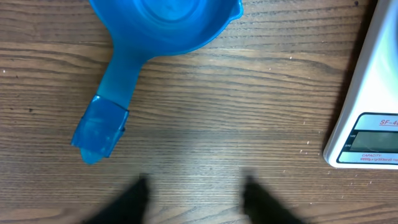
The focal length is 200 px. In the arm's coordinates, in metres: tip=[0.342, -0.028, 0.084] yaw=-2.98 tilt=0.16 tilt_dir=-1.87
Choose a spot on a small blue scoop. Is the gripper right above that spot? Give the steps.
Small blue scoop: pixel (155, 25)
Going straight down, the gripper lands at: (191, 117)
Offset right in the picture ≈ -0.027 m
Offset up in the picture ≈ 0.076 m
Picture right, in the arm's axes = (cos(yaw), sin(yaw)) = (cos(-2.98), sin(-2.98)) = (-0.987, -0.161)
Picture up, in the arm's axes = (-sin(yaw), cos(yaw)) = (0.161, -0.987)
Move = offset right × picture right + offset up × picture up = -0.027 × (-0.987, -0.161) + 0.076 × (0.161, -0.987) = (0.039, -0.071) m
Target = tip + move = (0.342, -0.028) + (0.039, -0.071) = (0.381, -0.099) m
Distance to move = √(0.039² + (-0.071)²) = 0.081 m
Lined up (within 0.02 m)? 0.081 ≥ 0.02, so no
